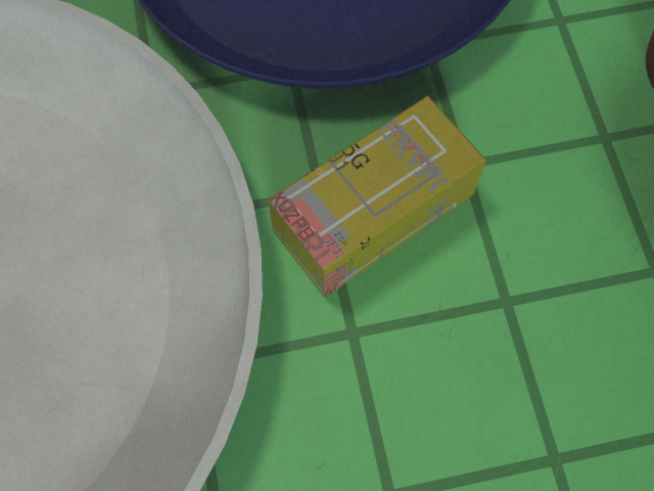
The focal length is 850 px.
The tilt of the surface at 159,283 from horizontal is 0 deg.
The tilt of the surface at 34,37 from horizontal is 36 deg.
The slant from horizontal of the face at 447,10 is 0 deg.
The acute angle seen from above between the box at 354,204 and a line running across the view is 36 deg.
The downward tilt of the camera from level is 68 deg.
